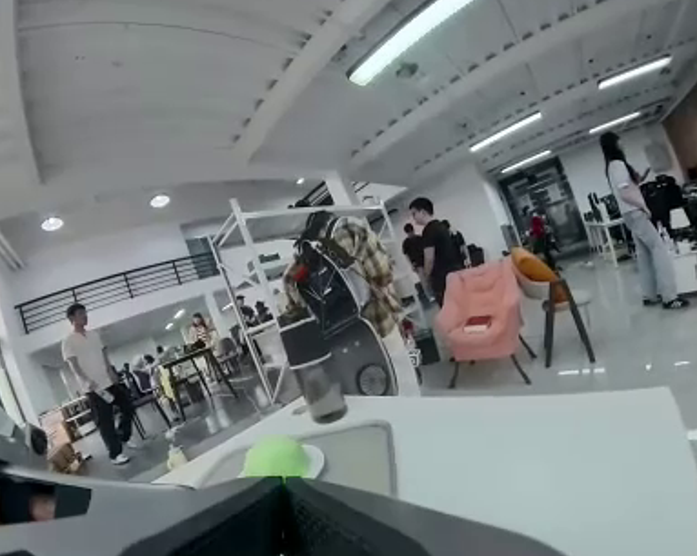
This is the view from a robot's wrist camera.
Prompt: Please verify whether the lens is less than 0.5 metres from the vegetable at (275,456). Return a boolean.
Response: true

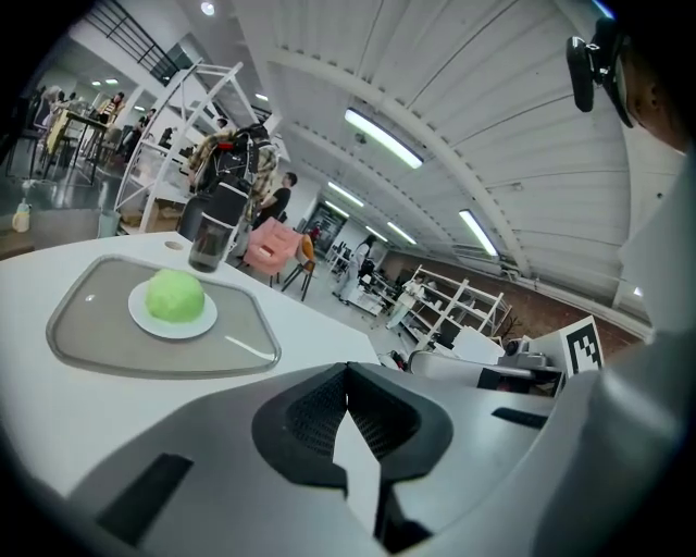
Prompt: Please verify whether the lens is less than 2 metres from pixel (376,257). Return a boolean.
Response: false

